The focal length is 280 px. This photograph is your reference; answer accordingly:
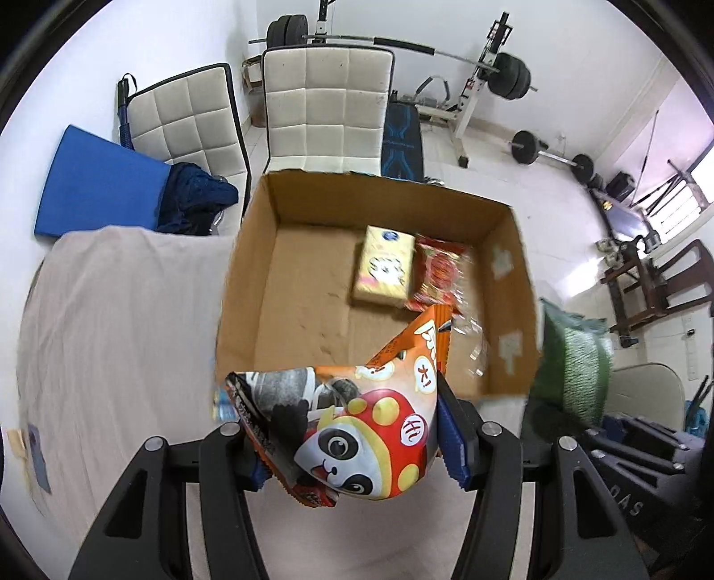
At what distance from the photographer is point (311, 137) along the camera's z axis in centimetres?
78.7

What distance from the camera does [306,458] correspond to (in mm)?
69

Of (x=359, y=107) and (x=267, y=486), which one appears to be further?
(x=359, y=107)

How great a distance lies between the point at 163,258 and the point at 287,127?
638 millimetres

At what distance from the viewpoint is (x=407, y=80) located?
1.353 metres

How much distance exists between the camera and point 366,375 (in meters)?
0.080

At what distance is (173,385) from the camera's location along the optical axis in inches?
11.58

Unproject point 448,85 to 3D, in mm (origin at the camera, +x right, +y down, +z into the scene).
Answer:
(600, -1456, 1341)

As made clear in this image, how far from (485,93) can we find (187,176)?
1.965m

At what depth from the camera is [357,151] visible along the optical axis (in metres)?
0.842

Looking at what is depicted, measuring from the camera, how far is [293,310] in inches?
13.57

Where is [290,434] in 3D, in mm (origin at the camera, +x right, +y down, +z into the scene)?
(-20, 37, 70)

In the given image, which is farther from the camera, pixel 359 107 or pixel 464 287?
pixel 359 107

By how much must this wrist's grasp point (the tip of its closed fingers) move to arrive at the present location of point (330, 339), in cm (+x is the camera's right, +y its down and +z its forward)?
(-3.6, 1.2, 20.6)

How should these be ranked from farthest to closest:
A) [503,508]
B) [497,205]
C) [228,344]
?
[497,205] > [228,344] > [503,508]

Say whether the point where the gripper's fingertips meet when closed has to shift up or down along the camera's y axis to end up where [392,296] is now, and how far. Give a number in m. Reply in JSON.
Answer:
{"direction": "up", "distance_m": 0.041}

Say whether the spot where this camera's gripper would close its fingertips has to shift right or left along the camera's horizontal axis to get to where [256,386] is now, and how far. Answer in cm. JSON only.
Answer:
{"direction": "left", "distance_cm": 3.0}

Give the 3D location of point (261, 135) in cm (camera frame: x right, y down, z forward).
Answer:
(-63.1, -107.5, 145.1)

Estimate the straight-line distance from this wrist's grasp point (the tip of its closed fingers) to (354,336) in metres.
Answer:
0.213

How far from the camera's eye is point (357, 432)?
7.2 centimetres

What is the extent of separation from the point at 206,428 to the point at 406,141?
4.890ft

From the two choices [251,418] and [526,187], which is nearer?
[251,418]

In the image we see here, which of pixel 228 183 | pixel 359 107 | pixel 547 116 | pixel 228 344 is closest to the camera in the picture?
pixel 228 344

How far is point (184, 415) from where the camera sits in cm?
28.3

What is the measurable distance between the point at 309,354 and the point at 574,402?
28.3 cm

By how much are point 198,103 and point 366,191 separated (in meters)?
0.690

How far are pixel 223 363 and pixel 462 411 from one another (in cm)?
21.7
